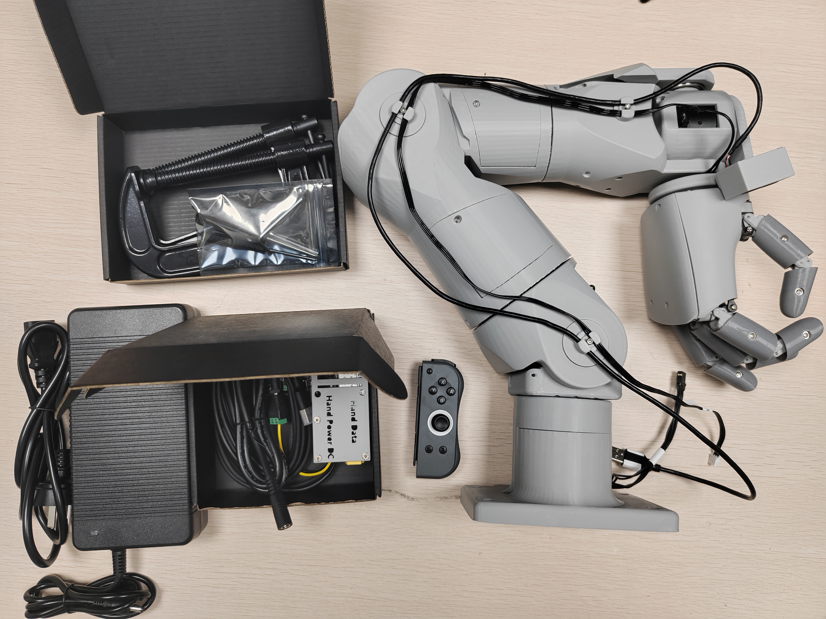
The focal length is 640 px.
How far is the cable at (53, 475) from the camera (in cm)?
55.7
